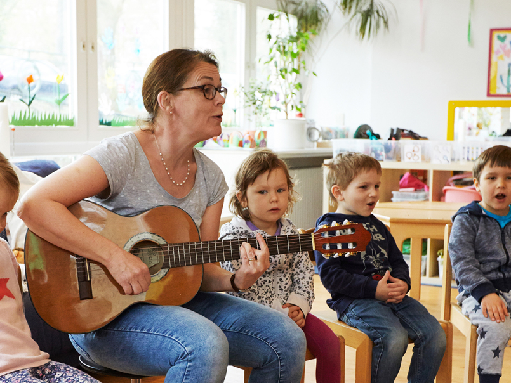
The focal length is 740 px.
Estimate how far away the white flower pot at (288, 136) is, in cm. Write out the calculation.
Edge pixels: (267, 145), (314, 143)
Real size ≈ 34.5 cm
Apparent size = sqrt((314 - 267)^2 + (145 - 143)^2) = 47 px
Distance from the camera = focal length * real size / apparent size = 740 * 34.5 / 47 = 543.2 cm
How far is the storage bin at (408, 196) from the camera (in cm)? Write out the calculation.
Edge pixels: (392, 196), (428, 195)
Real size ≈ 22.7 cm
Apparent size = sqrt((428 - 392)^2 + (196 - 195)^2) = 36 px
Distance from the camera = focal length * real size / apparent size = 740 * 22.7 / 36 = 466.6 cm
